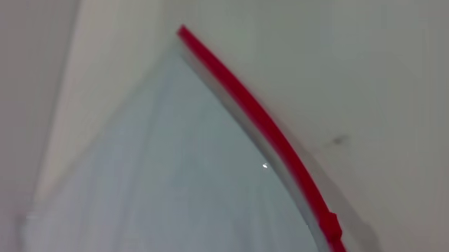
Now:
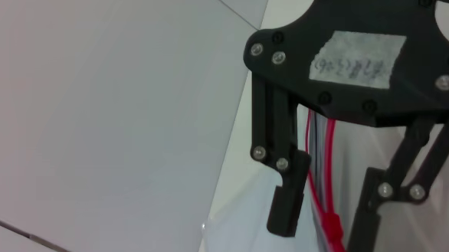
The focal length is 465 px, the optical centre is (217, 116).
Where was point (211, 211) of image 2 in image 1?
[42, 184]
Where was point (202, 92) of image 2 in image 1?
[25, 40]
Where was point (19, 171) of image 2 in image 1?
out of view
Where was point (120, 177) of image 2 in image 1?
out of view
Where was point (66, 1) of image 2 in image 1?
out of view
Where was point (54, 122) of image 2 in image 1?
out of view
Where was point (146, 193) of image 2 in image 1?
out of view
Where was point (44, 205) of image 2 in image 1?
out of view
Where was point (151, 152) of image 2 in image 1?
out of view
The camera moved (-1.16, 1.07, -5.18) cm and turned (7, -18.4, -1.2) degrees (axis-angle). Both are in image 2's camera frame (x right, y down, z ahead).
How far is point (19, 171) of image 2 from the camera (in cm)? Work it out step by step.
Same point in image 1: out of view, so can't triangulate
Depth ≈ 37.9 cm
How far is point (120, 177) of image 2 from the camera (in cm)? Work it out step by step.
Same point in image 1: out of view, so can't triangulate
Depth ≈ 43.1 cm
